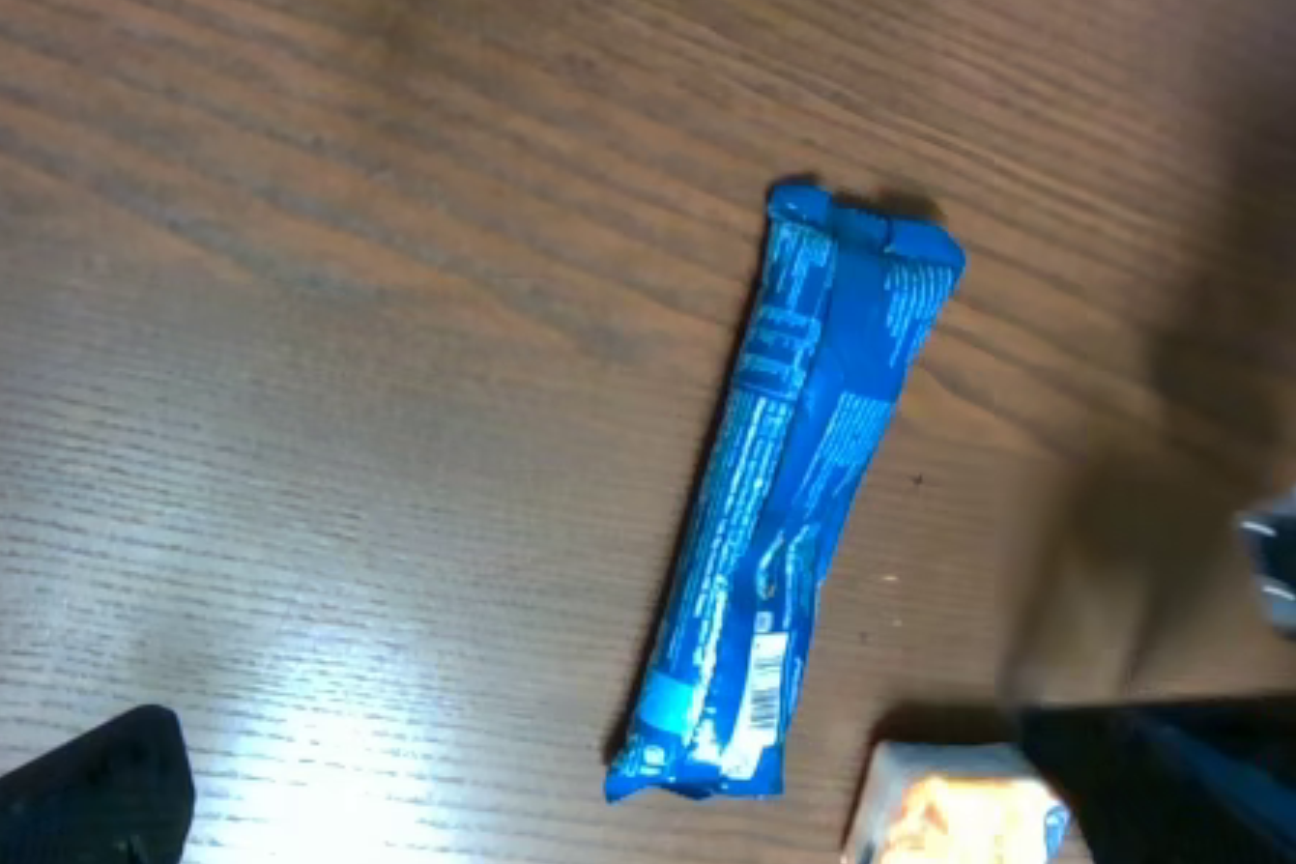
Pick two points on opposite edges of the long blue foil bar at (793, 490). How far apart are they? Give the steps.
Real size ~ 18.9 cm
Edges: (708, 796), (872, 212)
Size in pixels = sqrt((872 - 708)**2 + (796 - 212)**2) = 607 px
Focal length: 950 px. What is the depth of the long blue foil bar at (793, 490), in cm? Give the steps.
Distance = focal length * real size / size in pixels = 950 * 18.9 / 607 = 29.6 cm
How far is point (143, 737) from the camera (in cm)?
9.4
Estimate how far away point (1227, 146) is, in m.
0.326
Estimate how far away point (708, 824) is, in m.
0.331
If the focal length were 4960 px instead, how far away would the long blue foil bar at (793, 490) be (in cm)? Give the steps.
Distance = focal length * real size / size in pixels = 4960 * 18.9 / 607 = 154.4 cm
